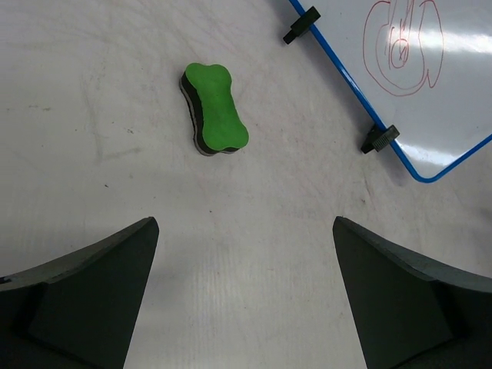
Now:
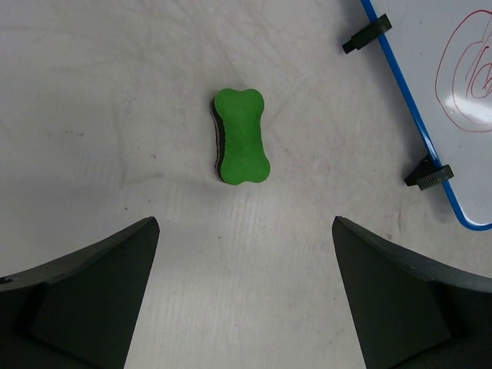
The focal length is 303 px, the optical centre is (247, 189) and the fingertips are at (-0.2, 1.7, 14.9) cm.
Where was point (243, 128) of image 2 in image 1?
[216, 97]
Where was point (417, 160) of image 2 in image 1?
[365, 132]
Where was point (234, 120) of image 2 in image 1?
[207, 90]
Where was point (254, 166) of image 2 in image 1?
[233, 132]
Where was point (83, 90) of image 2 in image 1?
[46, 66]
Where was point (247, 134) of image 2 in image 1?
[221, 103]
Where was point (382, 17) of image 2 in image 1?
[310, 9]
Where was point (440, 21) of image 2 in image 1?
[354, 11]
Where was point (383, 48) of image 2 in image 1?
[316, 37]
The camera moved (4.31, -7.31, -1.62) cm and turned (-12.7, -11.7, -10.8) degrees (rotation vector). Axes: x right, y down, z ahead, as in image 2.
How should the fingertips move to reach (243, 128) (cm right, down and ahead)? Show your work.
Match in image 1: (216, 97)
Lens distortion: small
Without the rotation = (216, 97) rotated by (12.7, 11.7, 10.8) degrees = (305, 18)
Parallax in y = 18 - 128 = -110 px
Pixels from centre = 18 - 189 = -171 px
Depth = (focal length * move down - pixels from centre * move ahead) / parallax = (303 * (-7.31) - (-171) * (-1.62)) / (-110) = (-2214.93 - 277.02) / (-110) = -2491.95 / (-110) = 22.7 cm
Right of the camera = (x - centre x) * depth / focal length = (243 - 247) * 22.7 / 303 = -0.3 cm
Down from the camera = (y - centre y) * depth / focal length = (128 - 189) * 22.7 / 303 = -4.6 cm
From the fingertips = (right, down, depth) - fingertips = (-0.3, -4.6, 22.7) - (-0.2, 1.7, 14.9) = (-0.1, -6.3, 7.8) cm
Would closing now pinch that exact spot? no
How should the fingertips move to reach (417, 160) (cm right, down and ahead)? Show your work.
Match in image 1: (365, 132)
Lens distortion: small
Without the rotation = (365, 132) rotated by (12.7, 11.7, 10.8) degrees = (472, 82)
Parallax in y = 82 - 160 = -78 px
Pixels from centre = 82 - 189 = -107 px
Depth = (focal length * move down - pixels from centre * move ahead) / parallax = (303 * (-7.31) - (-107) * (-1.62)) / (-78) = (-2214.93 - 173.34) / (-78) = -2388.27 / (-78) = 30.6 cm
Right of the camera: about 17.4 cm
Down from the camera: about -3.0 cm
From the fingertips = (right, down, depth) - fingertips = (17.4, -3.0, 30.6) - (-0.2, 1.7, 14.9) = (17.6, -4.7, 15.7) cm
Would closing now pinch that exact spot? no
